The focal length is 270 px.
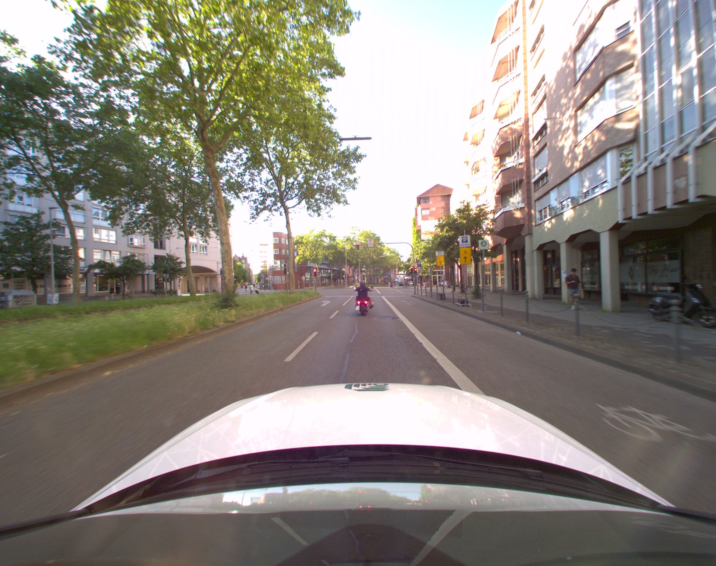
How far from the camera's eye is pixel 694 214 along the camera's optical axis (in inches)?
364

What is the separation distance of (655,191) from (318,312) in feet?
42.8

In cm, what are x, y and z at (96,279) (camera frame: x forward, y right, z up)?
(4001, -3985, 33)

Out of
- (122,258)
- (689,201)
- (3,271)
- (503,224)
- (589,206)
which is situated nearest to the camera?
(689,201)

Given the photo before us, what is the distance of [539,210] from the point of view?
16.7 metres

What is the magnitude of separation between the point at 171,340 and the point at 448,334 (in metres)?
7.18

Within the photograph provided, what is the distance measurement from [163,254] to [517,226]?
49.4m

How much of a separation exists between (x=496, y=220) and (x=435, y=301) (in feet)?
22.0

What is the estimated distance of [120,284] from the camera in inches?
1456

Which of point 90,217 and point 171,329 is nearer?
point 171,329

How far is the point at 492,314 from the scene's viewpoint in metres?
10.9

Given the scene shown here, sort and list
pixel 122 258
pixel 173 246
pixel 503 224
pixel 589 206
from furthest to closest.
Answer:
pixel 173 246 > pixel 122 258 > pixel 503 224 > pixel 589 206

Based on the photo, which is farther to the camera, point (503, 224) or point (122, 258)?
point (122, 258)

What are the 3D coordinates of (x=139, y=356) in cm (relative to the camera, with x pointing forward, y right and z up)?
(548, -456, -151)

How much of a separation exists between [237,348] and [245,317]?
15.8 ft

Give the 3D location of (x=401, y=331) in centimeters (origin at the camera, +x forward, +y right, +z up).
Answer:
(826, 118, -151)

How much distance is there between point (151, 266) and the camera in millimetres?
38003

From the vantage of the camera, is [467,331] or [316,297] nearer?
[467,331]

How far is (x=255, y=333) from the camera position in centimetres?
829

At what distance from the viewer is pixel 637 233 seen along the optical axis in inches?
474

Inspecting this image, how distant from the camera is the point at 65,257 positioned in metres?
26.0

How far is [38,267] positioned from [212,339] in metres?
30.9

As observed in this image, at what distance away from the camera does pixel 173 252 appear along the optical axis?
4477 cm
